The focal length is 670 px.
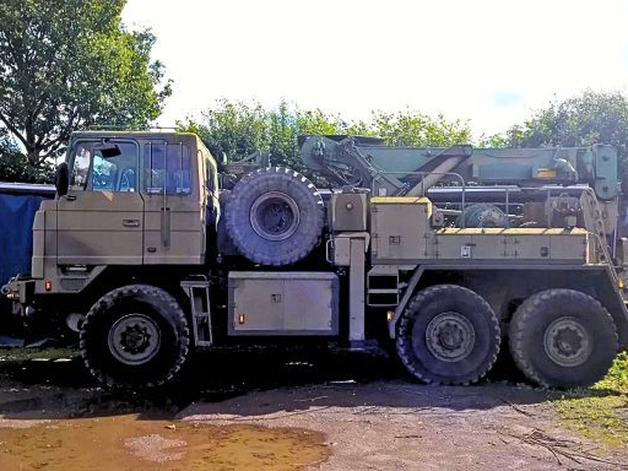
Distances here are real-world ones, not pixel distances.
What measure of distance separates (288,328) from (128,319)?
206cm

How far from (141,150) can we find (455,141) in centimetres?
2167

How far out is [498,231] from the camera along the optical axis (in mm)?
8753

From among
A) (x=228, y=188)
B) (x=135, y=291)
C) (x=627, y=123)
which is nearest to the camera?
(x=135, y=291)

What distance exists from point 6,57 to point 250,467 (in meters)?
15.3

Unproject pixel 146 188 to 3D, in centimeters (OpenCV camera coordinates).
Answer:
(-216, -61, 856)

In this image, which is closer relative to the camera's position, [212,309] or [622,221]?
[212,309]

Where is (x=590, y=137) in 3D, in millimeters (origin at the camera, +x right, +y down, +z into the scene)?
(11496, -4054, 27835)

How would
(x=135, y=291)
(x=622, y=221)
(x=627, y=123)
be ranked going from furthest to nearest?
(x=627, y=123) > (x=622, y=221) > (x=135, y=291)

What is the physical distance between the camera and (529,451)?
5973 mm

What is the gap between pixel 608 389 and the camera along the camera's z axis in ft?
27.9

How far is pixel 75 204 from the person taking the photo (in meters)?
8.41

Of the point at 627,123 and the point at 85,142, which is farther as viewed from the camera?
the point at 627,123

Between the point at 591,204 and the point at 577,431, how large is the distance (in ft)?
12.2

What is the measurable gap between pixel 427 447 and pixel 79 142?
574 centimetres

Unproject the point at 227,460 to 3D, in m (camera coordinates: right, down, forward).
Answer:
(-0.75, 1.95, 5.77)

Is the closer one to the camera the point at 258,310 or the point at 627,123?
the point at 258,310

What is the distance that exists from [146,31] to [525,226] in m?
15.6

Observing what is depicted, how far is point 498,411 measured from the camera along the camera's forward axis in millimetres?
7420

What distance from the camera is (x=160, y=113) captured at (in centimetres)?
2104

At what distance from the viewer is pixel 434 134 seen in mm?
28183

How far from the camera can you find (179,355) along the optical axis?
8.45 meters

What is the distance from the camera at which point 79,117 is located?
18038mm
